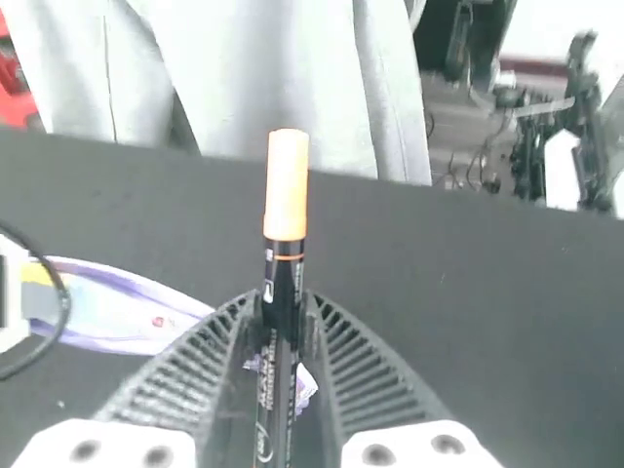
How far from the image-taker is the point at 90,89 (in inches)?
26.06

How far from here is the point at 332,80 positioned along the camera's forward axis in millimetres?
547

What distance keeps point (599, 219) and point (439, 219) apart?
148 millimetres

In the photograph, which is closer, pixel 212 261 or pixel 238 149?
pixel 212 261

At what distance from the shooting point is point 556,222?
17.06 inches

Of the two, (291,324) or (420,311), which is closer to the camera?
(291,324)

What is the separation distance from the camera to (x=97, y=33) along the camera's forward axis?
60.1cm

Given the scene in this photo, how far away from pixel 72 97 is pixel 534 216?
0.646 meters

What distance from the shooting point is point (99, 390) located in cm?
40.9

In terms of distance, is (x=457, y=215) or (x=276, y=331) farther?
(x=457, y=215)

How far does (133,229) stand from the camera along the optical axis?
0.509 metres

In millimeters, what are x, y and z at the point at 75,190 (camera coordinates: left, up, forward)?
(289, 48, 557)

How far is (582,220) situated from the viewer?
430 mm

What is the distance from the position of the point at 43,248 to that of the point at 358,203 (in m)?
0.365

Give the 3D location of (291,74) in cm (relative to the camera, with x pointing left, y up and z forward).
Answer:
(1.9, 19.6, 56.4)

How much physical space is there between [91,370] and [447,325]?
0.333 metres

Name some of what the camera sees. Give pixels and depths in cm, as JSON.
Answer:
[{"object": "orange-capped marker", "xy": [285, 209], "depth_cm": 12.6}]

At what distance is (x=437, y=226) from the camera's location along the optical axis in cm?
45.1
